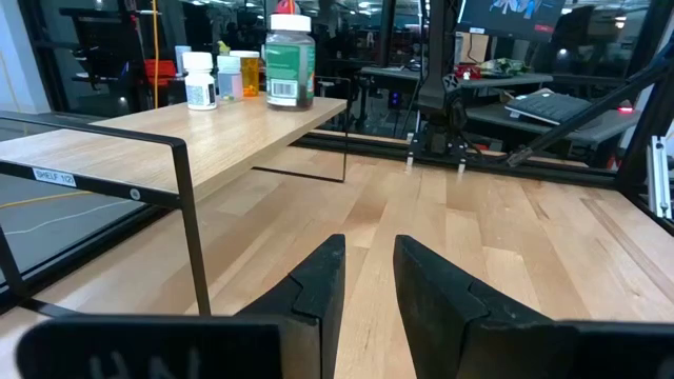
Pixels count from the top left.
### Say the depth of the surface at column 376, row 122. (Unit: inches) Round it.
74 in

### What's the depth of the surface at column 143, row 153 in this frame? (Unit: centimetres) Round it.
30 cm

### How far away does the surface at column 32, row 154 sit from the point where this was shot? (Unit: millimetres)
283 mm

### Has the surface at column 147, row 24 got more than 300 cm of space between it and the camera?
no

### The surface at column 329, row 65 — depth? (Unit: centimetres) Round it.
250 cm

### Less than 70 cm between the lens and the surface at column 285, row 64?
yes

